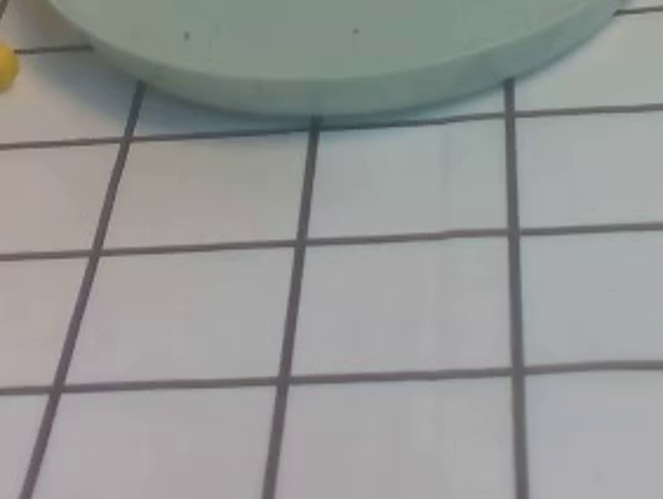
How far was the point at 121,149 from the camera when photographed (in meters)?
0.355

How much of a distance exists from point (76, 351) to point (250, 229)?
48 mm

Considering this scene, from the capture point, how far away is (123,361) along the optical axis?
12.02 inches

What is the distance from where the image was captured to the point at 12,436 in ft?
0.970

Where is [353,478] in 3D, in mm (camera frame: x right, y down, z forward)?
(4, 44, 275)

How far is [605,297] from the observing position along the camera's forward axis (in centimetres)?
29.8

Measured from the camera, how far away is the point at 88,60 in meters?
0.383

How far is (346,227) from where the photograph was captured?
32.4 cm

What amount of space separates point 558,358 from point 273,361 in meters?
0.059

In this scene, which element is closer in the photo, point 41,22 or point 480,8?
point 480,8

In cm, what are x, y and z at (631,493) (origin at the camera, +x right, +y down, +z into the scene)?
(5.5, 4.5, 26.4)

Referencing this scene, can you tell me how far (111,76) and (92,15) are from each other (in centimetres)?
2.2

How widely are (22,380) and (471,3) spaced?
0.497ft

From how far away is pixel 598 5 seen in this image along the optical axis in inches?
13.66

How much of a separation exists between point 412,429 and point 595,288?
0.168 feet

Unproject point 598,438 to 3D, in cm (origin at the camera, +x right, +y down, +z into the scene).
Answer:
(5.1, 3.6, 27.3)

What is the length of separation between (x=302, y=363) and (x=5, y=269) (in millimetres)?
79

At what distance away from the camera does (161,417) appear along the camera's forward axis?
0.293 metres

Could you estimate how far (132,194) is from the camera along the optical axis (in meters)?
0.343
